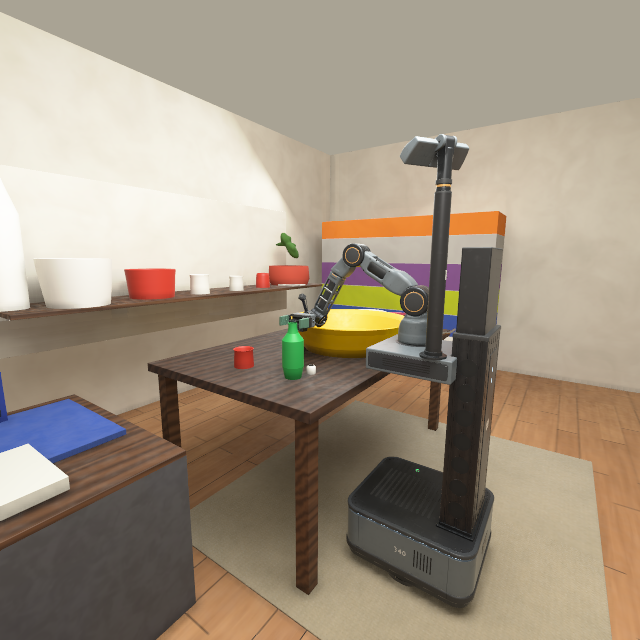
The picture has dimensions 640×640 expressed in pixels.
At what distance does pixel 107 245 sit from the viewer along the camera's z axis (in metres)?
2.066

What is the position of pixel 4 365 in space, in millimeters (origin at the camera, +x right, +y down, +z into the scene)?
(-1952, 282, 2199)

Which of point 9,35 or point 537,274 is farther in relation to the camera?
point 537,274

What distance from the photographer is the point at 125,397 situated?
284.3 centimetres

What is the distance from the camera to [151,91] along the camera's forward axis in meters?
2.764

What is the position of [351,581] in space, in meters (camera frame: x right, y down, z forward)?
(0.121, 1.004, 1.365)

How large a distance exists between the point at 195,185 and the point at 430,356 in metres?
2.806

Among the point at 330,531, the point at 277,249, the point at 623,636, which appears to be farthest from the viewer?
the point at 277,249

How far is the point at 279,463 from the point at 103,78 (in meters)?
2.871

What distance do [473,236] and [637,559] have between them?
2543 millimetres

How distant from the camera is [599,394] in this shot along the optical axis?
3285 millimetres

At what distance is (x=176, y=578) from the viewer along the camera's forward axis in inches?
47.30

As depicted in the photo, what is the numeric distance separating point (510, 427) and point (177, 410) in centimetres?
231.9

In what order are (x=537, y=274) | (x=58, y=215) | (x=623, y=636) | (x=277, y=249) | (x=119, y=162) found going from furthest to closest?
(x=537, y=274) > (x=277, y=249) > (x=119, y=162) > (x=58, y=215) > (x=623, y=636)

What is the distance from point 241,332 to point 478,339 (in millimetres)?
2982

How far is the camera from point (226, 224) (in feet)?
9.054

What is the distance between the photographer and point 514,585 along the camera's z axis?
1352 millimetres

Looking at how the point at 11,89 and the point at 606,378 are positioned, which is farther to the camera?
the point at 606,378

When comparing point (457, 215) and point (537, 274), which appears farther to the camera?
point (537, 274)

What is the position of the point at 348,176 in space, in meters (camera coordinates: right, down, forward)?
(0.377, -1.900, 4.706)

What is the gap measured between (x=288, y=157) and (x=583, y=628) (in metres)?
4.333

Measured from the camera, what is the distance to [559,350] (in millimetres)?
3634

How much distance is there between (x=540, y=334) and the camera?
3709mm
